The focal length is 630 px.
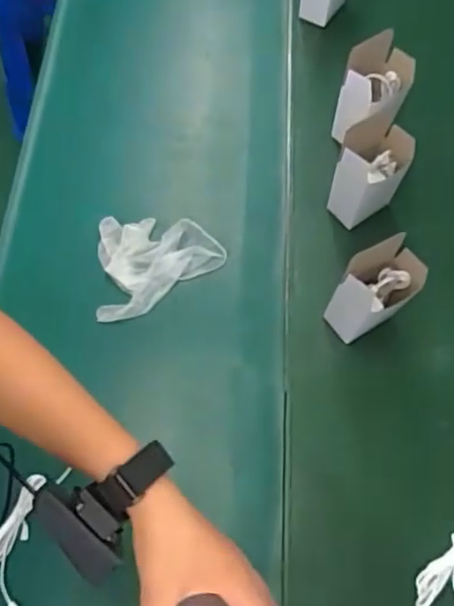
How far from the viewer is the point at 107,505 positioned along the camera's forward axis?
401mm

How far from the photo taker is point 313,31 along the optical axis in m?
0.950

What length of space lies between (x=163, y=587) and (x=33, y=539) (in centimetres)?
26.2

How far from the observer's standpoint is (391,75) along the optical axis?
766 mm

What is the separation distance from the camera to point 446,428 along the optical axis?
68.7 cm

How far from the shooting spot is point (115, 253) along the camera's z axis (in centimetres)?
73.8

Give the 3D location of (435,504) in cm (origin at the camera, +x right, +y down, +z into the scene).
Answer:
(21.0, 20.7, 66.9)

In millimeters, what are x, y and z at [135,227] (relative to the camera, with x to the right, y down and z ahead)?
(-114, -92, 751)

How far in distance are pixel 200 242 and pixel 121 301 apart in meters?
0.119

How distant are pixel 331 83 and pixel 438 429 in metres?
0.551

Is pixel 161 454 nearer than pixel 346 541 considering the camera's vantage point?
Yes

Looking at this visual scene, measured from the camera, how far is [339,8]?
937mm

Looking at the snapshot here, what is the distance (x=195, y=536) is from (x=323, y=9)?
2.592 feet

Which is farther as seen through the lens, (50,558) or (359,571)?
(359,571)

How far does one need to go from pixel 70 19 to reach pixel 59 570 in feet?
2.686

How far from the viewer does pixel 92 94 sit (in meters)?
0.980

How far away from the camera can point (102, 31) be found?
3.267ft

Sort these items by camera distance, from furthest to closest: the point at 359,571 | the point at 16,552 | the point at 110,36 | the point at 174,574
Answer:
1. the point at 110,36
2. the point at 359,571
3. the point at 16,552
4. the point at 174,574

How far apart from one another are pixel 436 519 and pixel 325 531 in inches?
4.42

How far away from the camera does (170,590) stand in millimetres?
395

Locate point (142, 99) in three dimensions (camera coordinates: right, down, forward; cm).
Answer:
(-13.8, -32.2, 98.1)

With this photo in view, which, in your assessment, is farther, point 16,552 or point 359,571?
point 359,571

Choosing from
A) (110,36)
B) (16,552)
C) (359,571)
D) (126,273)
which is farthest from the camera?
(110,36)
